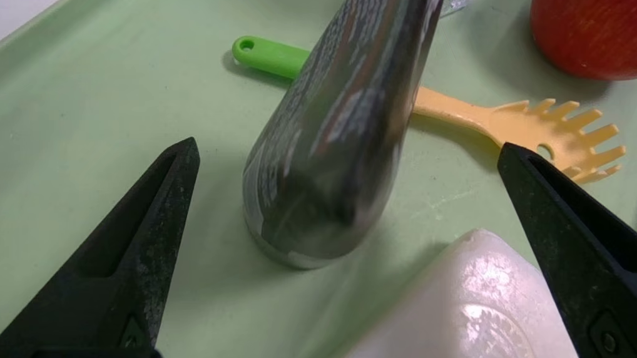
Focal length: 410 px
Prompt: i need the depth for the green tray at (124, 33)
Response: 18 cm from the camera.

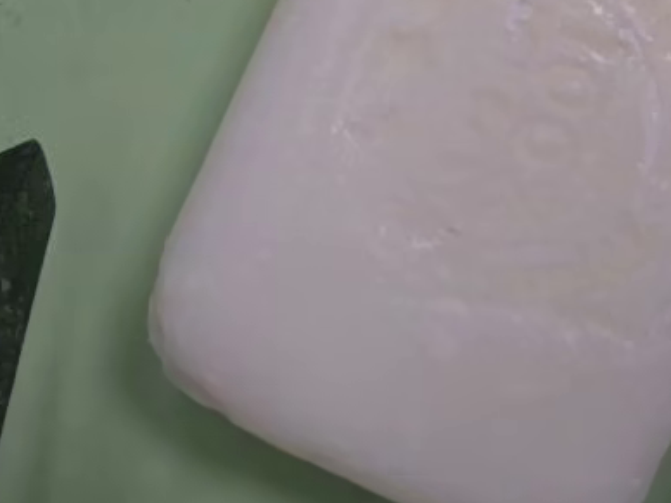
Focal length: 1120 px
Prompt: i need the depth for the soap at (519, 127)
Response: 12 cm from the camera.

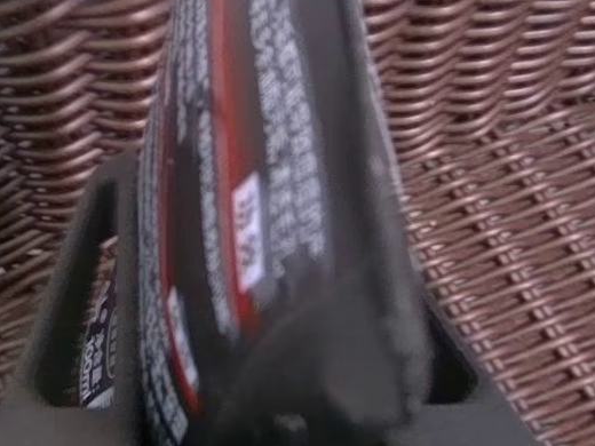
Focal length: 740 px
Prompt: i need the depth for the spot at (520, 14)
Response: 21 cm from the camera.

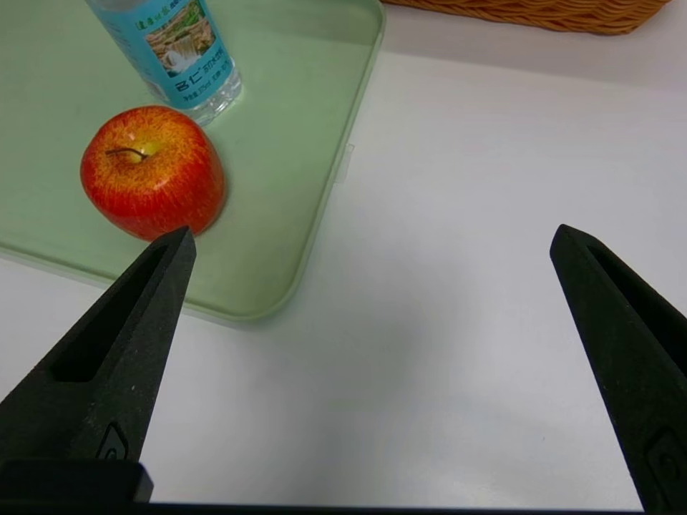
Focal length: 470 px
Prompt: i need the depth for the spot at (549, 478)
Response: 24 cm from the camera.

